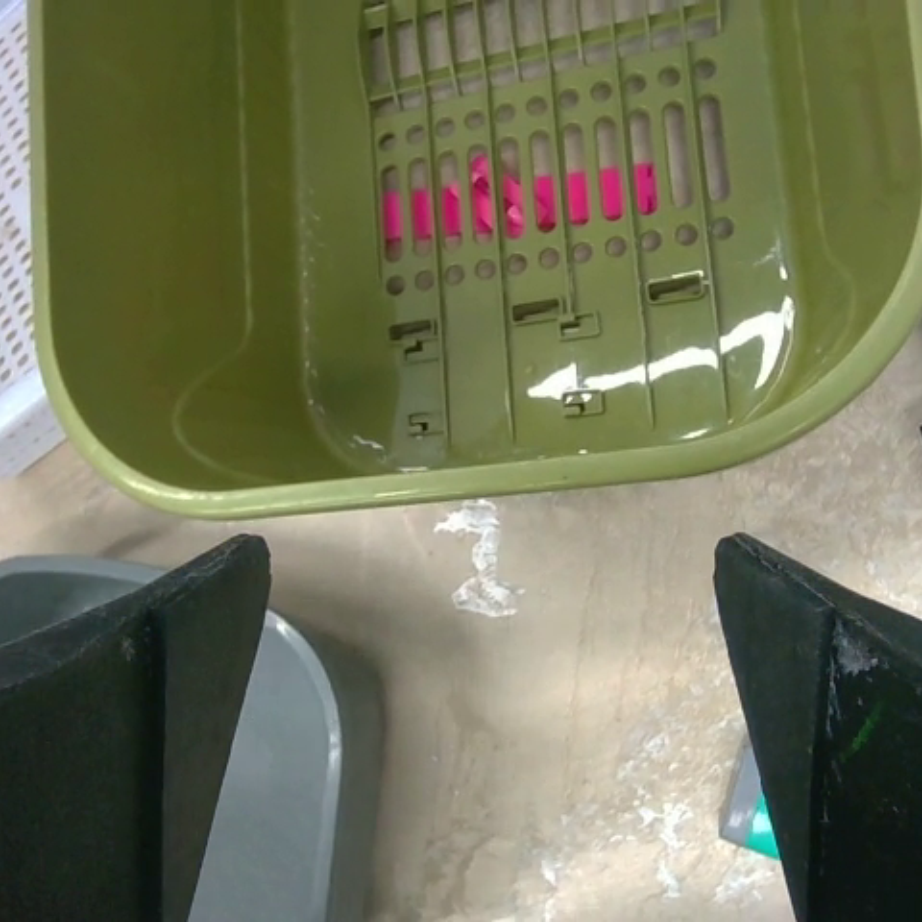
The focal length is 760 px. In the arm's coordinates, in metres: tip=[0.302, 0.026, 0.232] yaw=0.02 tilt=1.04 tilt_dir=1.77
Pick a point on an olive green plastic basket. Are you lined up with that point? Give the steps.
Olive green plastic basket: pixel (485, 252)
Spot straight below the gripper: (632, 557)
Offset right in the image ≈ -0.064 m
Offset up in the image ≈ 0.147 m
Image right, in the arm's axes = (cos(yaw), sin(yaw)) = (cos(0.02), sin(0.02)) = (1.000, 0.020)
Image up, in the arm's axes = (-sin(yaw), cos(yaw)) = (-0.020, 1.000)
Move = offset right × image right + offset up × image up = -0.064 × (1.000, 0.020) + 0.147 × (-0.020, 1.000) = (-0.067, 0.146) m
New position = tip + move = (0.302, 0.026) + (-0.067, 0.146) = (0.235, 0.172) m
Length of the move = √((-0.067)² + 0.146²) = 0.161 m
Lined up (within 0.02 m)? 0.161 ≥ 0.02, so no
